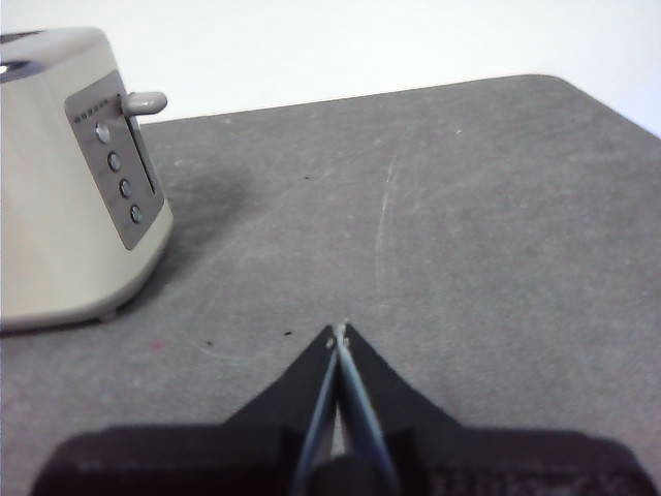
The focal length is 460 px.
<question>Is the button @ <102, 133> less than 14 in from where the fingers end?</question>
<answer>yes</answer>
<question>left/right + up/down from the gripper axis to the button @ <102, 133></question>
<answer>left 6.3 in, then up 1.1 in</answer>
